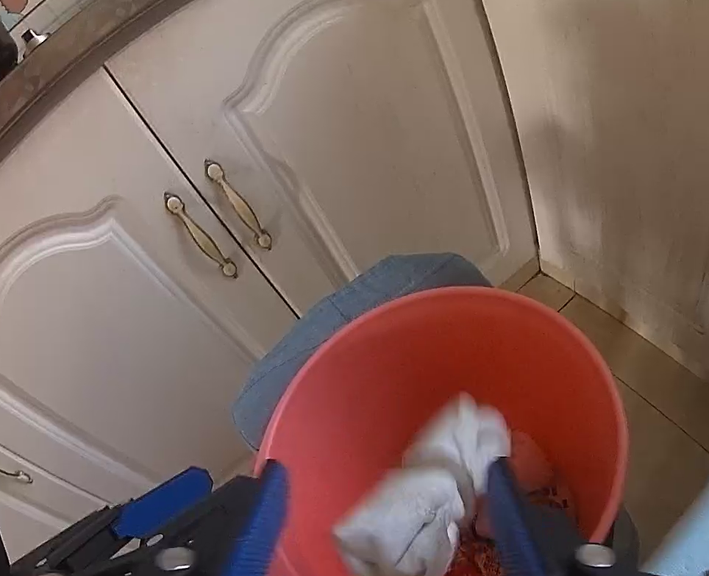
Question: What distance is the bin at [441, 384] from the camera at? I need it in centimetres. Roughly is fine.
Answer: It's roughly 35 cm from the lens.

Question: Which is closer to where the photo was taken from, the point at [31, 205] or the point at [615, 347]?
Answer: Looks like the point at [31, 205].

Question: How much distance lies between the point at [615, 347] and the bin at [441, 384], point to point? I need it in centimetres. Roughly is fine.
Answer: Somewhere around 53 cm.

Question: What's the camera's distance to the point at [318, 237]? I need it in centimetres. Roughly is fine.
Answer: 56 cm or so.

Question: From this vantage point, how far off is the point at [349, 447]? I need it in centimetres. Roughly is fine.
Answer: 34 cm.

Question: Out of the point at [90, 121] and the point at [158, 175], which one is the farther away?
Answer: I think the point at [158, 175].

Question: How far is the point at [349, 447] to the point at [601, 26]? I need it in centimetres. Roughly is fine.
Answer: Around 48 cm.

